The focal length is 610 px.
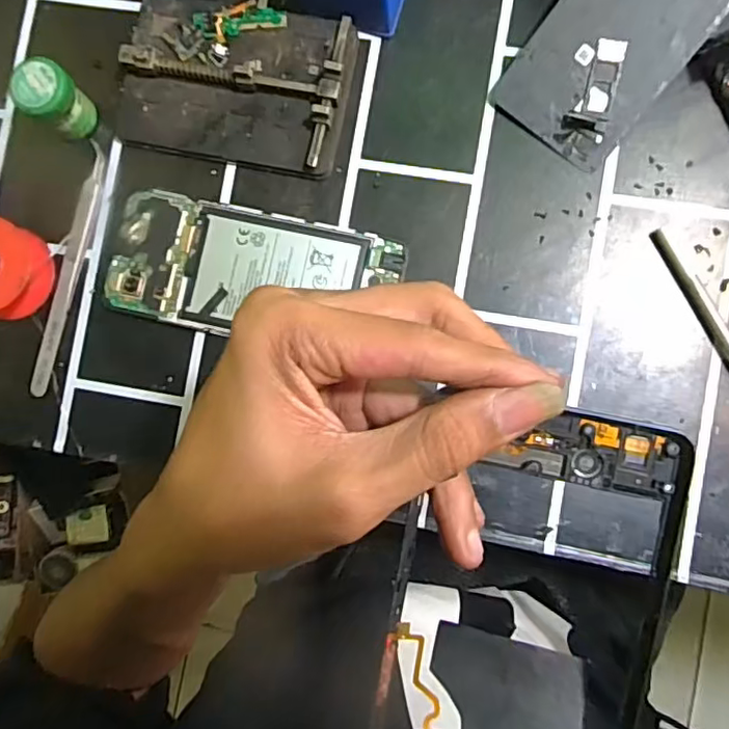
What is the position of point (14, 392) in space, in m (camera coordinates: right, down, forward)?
(-0.203, 0.016, 0.353)

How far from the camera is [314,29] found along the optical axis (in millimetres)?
348

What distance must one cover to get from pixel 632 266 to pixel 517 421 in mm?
206

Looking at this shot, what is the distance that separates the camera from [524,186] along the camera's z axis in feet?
1.117

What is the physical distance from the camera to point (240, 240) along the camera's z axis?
1.126ft

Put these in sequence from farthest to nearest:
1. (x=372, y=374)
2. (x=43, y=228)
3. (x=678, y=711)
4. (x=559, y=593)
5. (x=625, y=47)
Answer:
(x=678, y=711) > (x=559, y=593) > (x=43, y=228) > (x=625, y=47) > (x=372, y=374)

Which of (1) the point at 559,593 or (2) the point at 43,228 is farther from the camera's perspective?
(1) the point at 559,593

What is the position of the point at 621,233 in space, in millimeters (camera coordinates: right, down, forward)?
(141, -72, 335)

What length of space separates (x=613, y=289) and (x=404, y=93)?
6.37 inches

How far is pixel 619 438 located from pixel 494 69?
0.254 meters

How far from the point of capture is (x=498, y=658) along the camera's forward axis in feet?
0.674

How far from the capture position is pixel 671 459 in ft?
0.570

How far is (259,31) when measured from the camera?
35.0 centimetres

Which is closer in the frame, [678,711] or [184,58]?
[184,58]

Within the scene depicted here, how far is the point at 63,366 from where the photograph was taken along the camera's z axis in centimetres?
35.4

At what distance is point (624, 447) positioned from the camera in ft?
0.580

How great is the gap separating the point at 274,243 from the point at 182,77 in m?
0.113

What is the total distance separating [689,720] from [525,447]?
1.166m

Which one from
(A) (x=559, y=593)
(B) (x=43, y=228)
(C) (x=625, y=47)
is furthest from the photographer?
(A) (x=559, y=593)

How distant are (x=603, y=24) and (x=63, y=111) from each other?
295mm

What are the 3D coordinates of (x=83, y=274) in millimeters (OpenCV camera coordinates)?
(-163, -52, 354)

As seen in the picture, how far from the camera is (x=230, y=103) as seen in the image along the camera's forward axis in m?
0.350

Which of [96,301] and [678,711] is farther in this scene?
[678,711]
